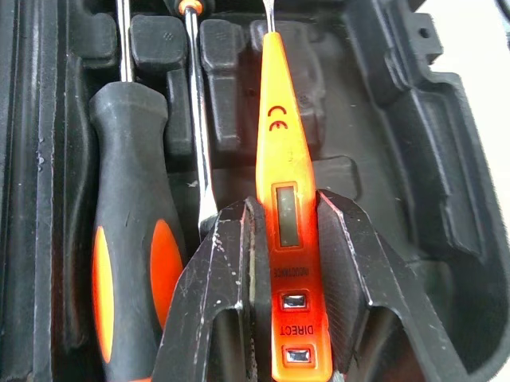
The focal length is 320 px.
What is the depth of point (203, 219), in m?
0.100
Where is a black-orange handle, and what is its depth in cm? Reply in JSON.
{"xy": [127, 263], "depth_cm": 8.1}
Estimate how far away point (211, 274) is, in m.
0.063
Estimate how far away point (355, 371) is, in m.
0.065
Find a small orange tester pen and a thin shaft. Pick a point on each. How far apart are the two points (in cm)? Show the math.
Small orange tester pen: pixel (283, 200), depth ≈ 9.2 cm
Thin shaft: pixel (195, 119), depth ≈ 10.6 cm
Difference in the image plane ≈ 3.9 cm
Depth difference = 10.6 - 9.2 = 1.4 cm
Total distance = √(difference in the image plane² + depth difference²) = √(3.9² + 1.4²) = 4.1 cm
